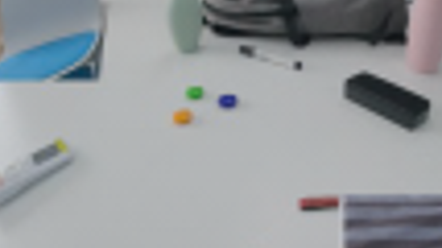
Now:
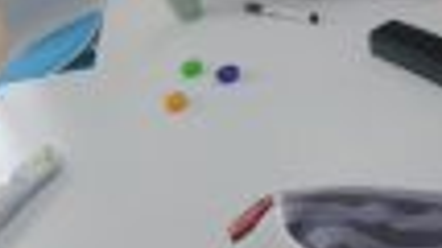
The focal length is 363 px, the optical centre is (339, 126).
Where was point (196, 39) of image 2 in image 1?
[194, 70]
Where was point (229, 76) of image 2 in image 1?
[229, 103]
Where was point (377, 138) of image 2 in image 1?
[348, 158]
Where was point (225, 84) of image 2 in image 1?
[224, 109]
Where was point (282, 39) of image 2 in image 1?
[272, 79]
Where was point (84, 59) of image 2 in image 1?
[82, 73]
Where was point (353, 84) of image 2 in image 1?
[329, 119]
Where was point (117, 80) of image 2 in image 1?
[125, 94]
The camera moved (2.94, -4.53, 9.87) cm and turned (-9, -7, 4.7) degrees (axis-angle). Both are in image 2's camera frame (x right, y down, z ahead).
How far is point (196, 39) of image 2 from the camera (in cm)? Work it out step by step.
In image 1: (194, 70)
Lens distortion: too large to triangulate
Estimated depth ≈ 53.7 cm
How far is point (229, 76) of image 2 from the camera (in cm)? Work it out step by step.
In image 1: (229, 103)
Lens distortion: small
With the camera's turn undone = (229, 103) rotated by (9, 7, -4.7) degrees = (270, 54)
Disparity in x = 270 - 229 = 41 px
Pixels from centre = 270 - 339 = -69 px
Depth = (focal length * move right - pixels from centre * move ahead) / disparity = (363 * 2.94 - (-69) * 9.87) / 41 = (1067.22 - (-681.03)) / 41 = 1748.25 / 41 = 42.6 cm
